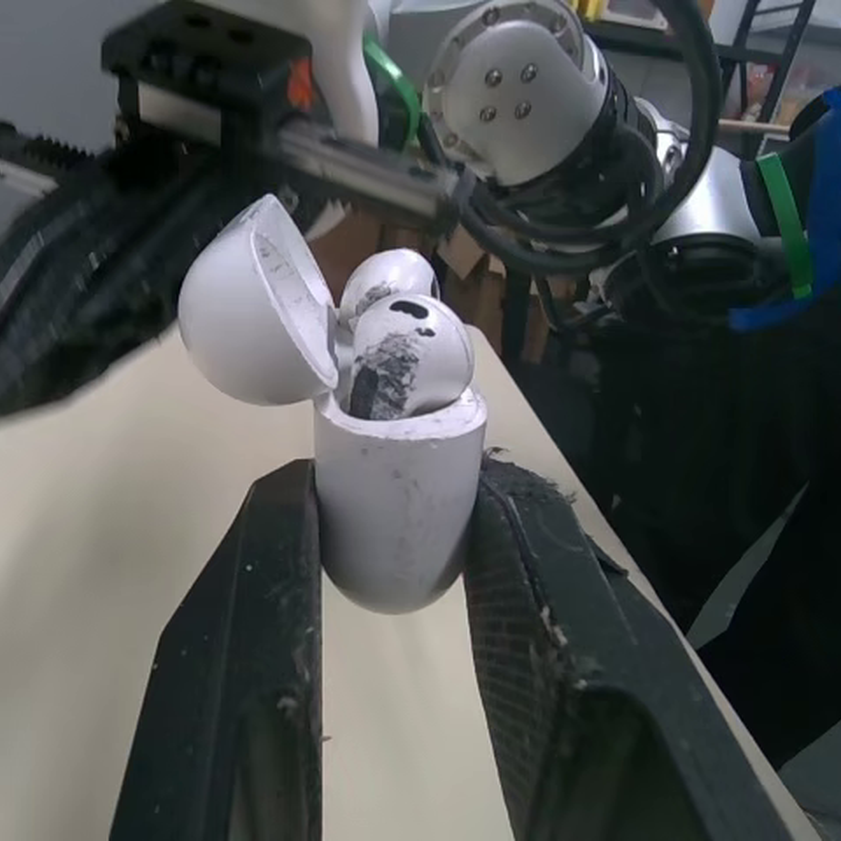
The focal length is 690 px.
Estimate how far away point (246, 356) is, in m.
0.08
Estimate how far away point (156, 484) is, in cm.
33.5
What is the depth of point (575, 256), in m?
0.21
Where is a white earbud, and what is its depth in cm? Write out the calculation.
Location: (412, 351)
Edges: (354, 357), (472, 357)
Size in pixels = 472 - 354 = 118 px
Physical size ≈ 1.3 cm
Depth = focal length * physical size / size in pixels = 690 * 1.3 / 118 = 7.6 cm
